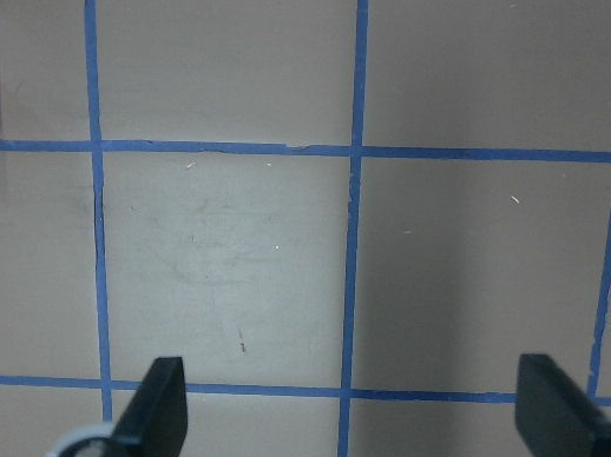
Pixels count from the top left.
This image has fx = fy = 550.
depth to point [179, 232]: 52 cm.
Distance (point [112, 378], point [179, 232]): 17 cm.
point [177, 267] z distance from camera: 53 cm.
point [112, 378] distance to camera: 55 cm.
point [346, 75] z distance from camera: 49 cm.
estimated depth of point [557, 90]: 49 cm.
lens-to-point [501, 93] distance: 49 cm.
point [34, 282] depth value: 54 cm.
